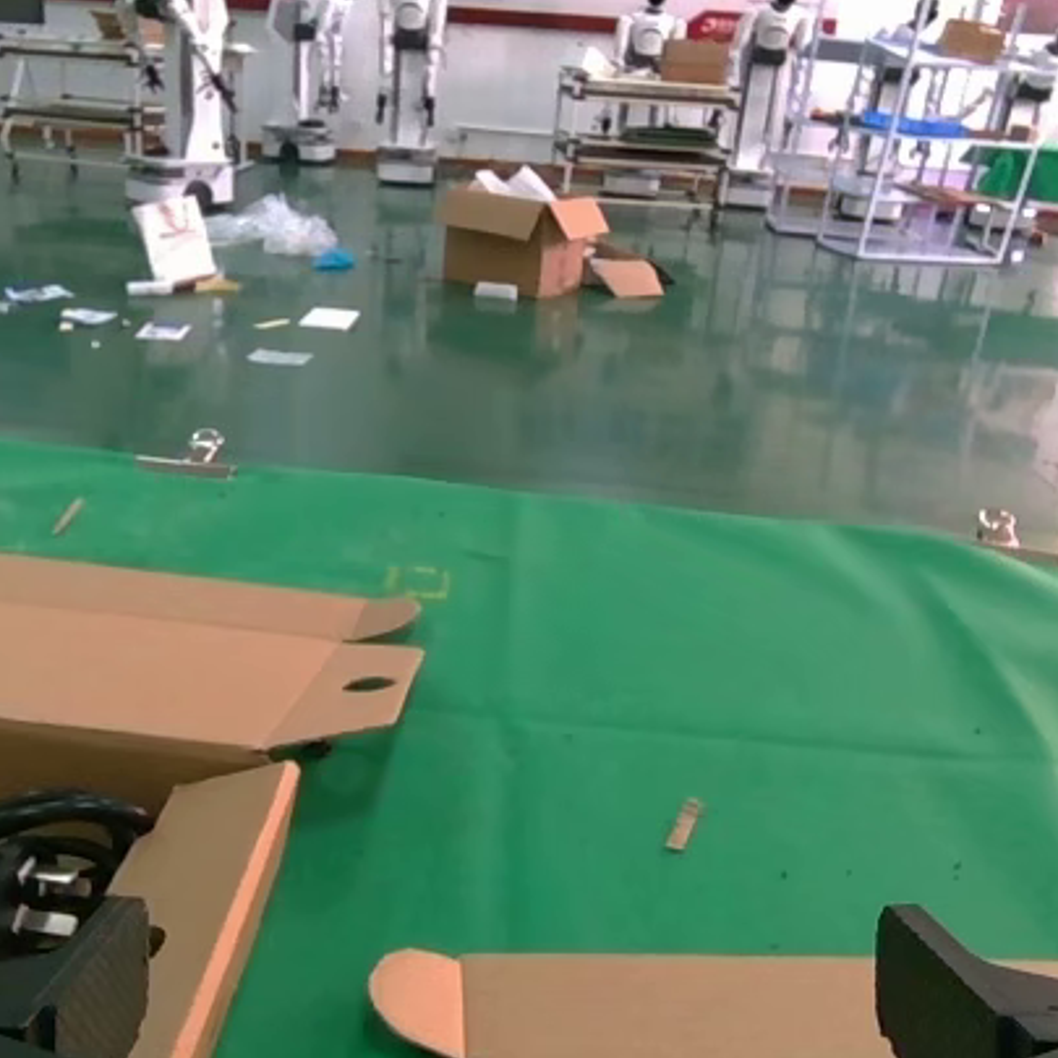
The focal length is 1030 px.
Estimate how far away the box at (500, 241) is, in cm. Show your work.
Actual size ≈ 55.9 cm
Endpoints: (445, 235), (582, 250)
Apparent size = sqrt((582 - 445)^2 + (250 - 235)^2) = 138 px
Distance from the camera = focal length * actual size / apparent size = 1030 * 55.9 / 138 = 417.2 cm
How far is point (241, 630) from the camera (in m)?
0.550
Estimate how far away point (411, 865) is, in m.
0.417
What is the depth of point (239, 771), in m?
0.397
